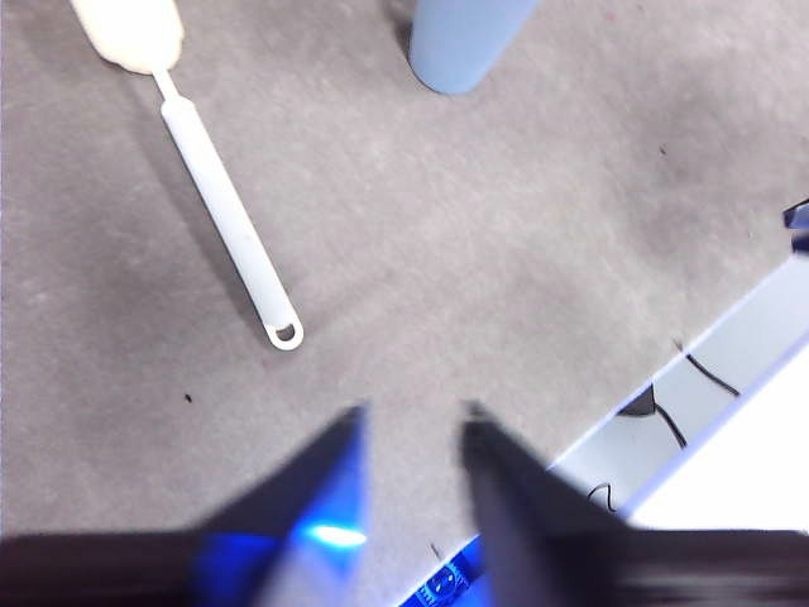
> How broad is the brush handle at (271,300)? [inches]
0.7
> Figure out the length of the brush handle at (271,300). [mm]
172
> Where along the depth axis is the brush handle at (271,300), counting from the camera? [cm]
32.9
